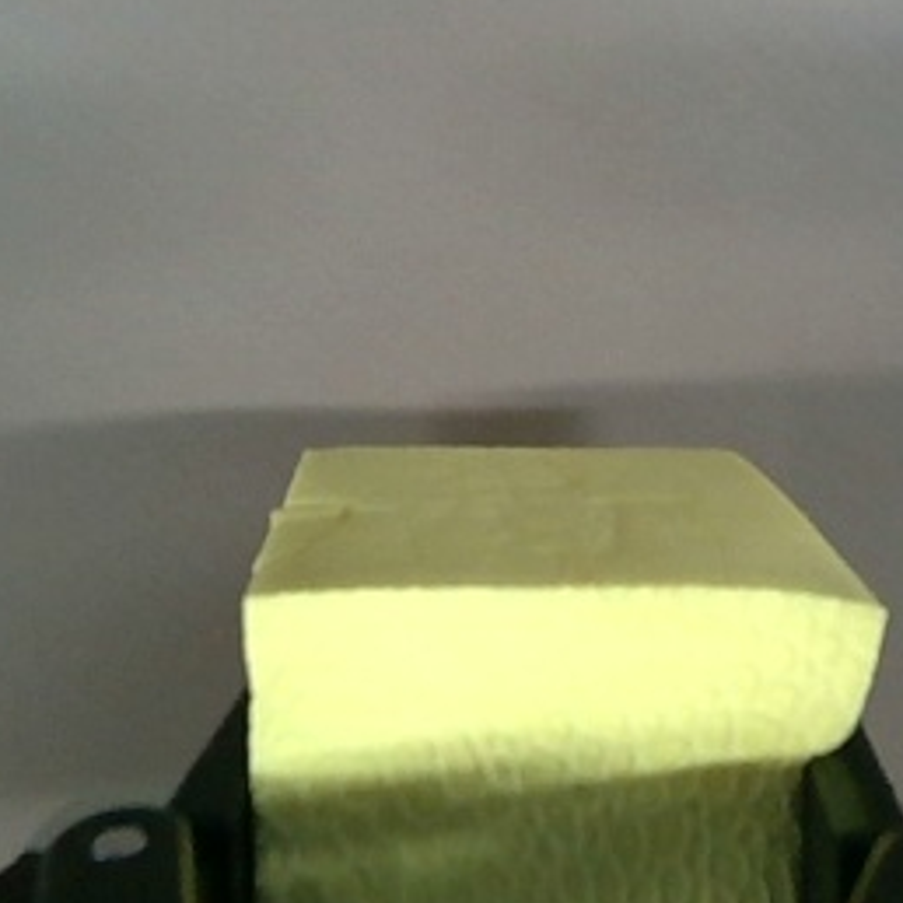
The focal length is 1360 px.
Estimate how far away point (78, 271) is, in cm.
21.3
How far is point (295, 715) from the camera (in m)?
0.124
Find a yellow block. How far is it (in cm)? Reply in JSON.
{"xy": [551, 673], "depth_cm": 12.6}
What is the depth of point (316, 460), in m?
0.170
